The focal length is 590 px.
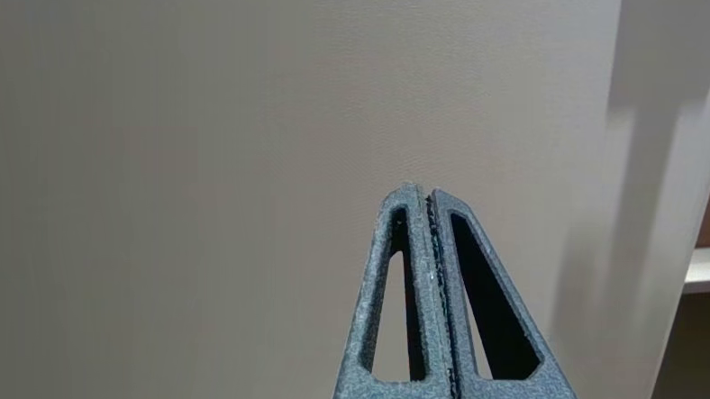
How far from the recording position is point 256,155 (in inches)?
17.66

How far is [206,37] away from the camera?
1.322 ft

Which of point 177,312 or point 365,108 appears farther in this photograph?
point 177,312

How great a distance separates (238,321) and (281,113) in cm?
20.9

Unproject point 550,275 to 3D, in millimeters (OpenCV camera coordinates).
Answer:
(174, 68, 515)

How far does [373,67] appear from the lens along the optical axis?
0.41 m

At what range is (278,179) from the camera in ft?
1.51

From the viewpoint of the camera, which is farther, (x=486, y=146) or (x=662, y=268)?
(x=662, y=268)

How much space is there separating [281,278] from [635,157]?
30.7cm

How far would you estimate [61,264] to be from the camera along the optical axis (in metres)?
0.49

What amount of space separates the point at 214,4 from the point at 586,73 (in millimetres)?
261

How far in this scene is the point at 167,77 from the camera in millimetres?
416

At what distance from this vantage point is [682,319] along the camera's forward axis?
40.46 inches

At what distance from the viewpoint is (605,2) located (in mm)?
394

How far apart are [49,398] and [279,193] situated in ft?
1.10

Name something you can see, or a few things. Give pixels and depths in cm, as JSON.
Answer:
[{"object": "bare door panel", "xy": [155, 167], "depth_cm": 45.1}]

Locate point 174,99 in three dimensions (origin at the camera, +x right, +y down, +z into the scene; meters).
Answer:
(-0.128, -0.070, 0.425)
